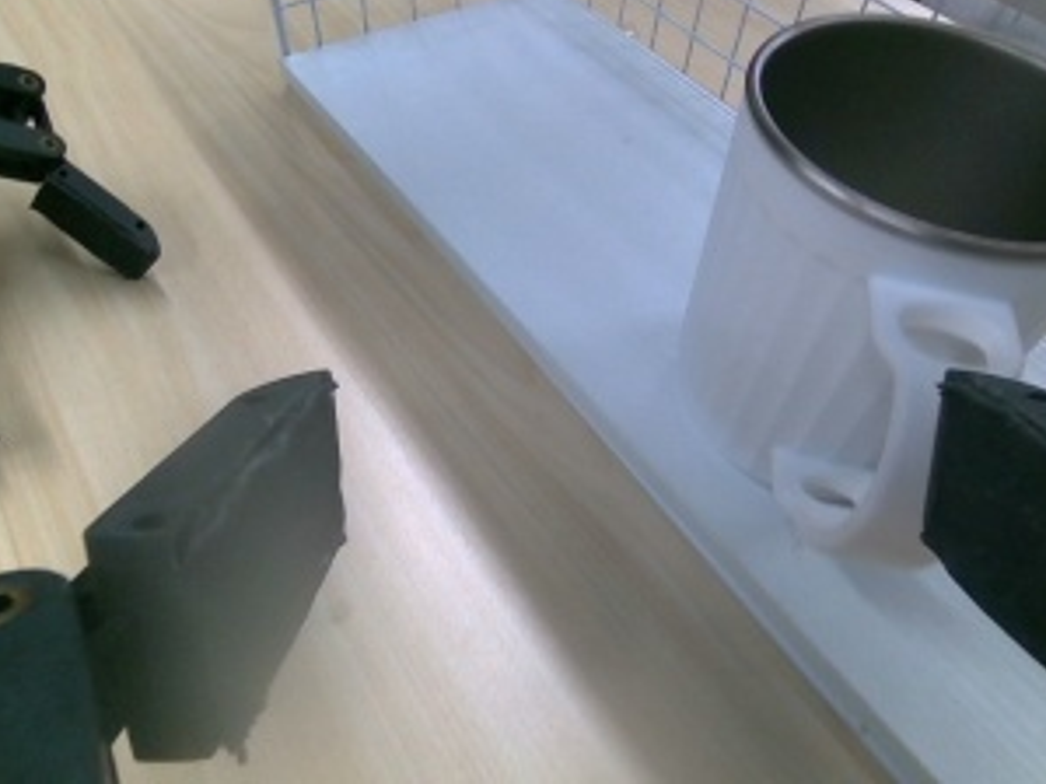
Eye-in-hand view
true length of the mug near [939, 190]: 12.5 cm.
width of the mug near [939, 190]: 7.1 cm.
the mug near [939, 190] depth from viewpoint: 20.8 cm.
